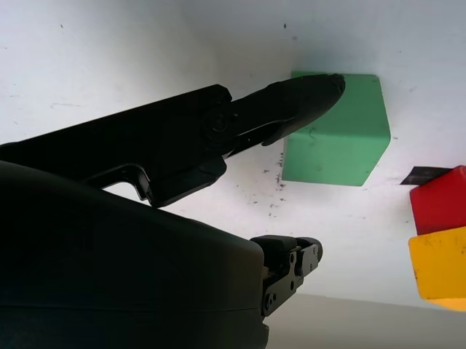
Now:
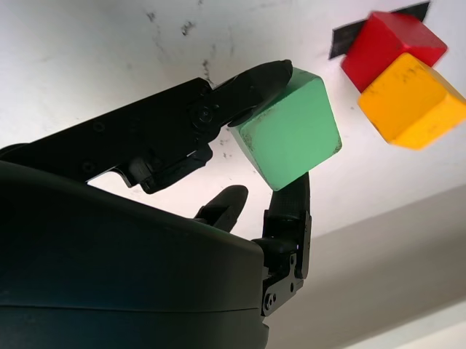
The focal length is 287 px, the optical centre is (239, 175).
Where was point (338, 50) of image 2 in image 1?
[412, 180]
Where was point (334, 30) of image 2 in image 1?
[415, 167]
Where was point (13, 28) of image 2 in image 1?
[144, 90]
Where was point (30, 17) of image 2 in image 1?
[159, 87]
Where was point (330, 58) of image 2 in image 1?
[401, 184]
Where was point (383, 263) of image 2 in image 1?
out of view
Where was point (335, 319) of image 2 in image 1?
out of view
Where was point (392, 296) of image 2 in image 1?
out of view
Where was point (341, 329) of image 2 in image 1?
out of view
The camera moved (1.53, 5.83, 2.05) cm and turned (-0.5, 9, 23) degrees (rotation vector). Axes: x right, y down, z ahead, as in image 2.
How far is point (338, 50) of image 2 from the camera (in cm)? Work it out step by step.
Same point in image 1: (412, 180)
Lens distortion: small
Corrected for the turn = (412, 180) rotated by (0.5, -9, -23) degrees = (345, 123)
Shift in y = 123 - 50 = 73 px
Pixels from centre = 123 - 175 = -52 px
Depth = (focal length * move down - pixels from centre * move ahead) / shift = (287 * 5.83 - (-52) * 2.05) / 73 = (1673.21 - (-106.6)) / 73 = 1779.81 / 73 = 24.4 cm
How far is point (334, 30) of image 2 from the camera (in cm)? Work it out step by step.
Same point in image 1: (415, 167)
Lens distortion: small
Corrected for the turn = (415, 167) rotated by (0.5, -9, -23) degrees = (343, 111)
Shift in y = 111 - 30 = 81 px
Pixels from centre = 111 - 175 = -64 px
Depth = (focal length * move down - pixels from centre * move ahead) / shift = (287 * 5.83 - (-64) * 2.05) / 81 = (1673.21 - (-131.2)) / 81 = 1804.41 / 81 = 22.3 cm
